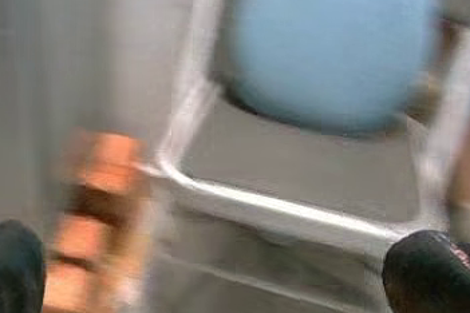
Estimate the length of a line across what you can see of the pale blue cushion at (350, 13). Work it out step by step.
Physical span ≈ 29.4 cm
Endpoints: (232, 6), (435, 19)
Apparent span = √((435 − 232)² + (19 − 6)²) = 203 px
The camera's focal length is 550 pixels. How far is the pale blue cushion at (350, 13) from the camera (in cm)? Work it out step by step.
Distance = focal length × physical span / apparent span = 550 × 29.4 / 203 = 79.7 cm
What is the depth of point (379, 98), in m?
0.82
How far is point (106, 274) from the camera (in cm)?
108.5
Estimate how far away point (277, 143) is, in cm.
82.9
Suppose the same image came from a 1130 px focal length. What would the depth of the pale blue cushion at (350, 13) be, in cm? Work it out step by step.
Distance = focal length × physical span / apparent span = 1130 × 29.4 / 203 = 163.7 cm
